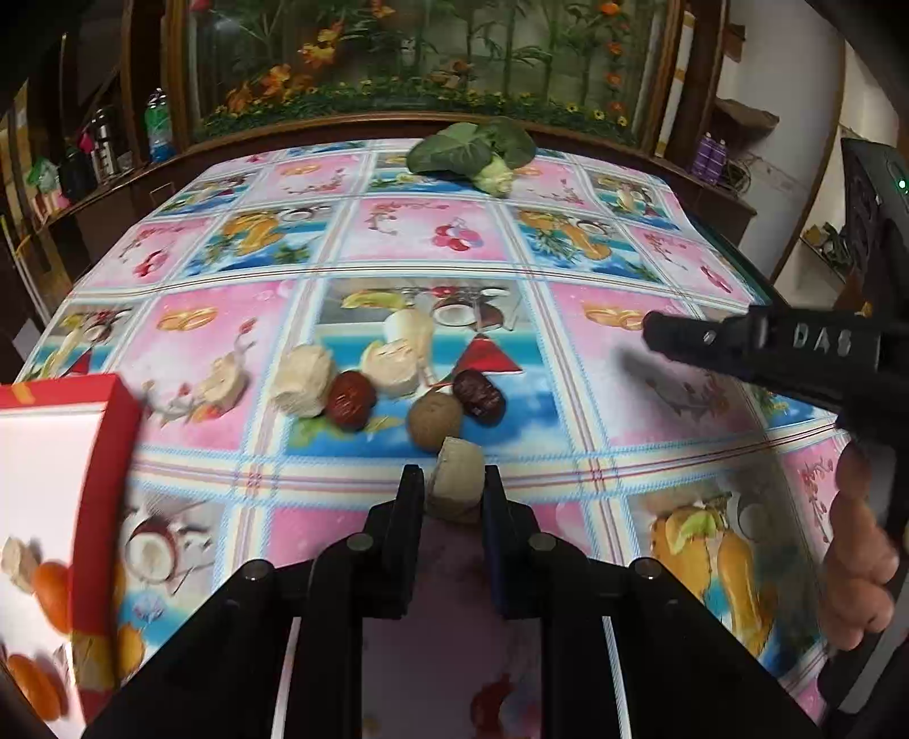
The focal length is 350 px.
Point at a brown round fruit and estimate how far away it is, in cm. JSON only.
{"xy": [436, 422], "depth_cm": 13.0}
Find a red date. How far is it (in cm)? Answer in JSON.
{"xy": [351, 399], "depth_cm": 13.6}
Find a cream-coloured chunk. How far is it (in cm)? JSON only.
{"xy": [226, 382], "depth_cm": 13.7}
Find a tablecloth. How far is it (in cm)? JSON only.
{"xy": [568, 364], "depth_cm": 17.7}
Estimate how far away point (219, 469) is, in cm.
12.2
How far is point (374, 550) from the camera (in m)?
0.08
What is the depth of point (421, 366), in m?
0.17
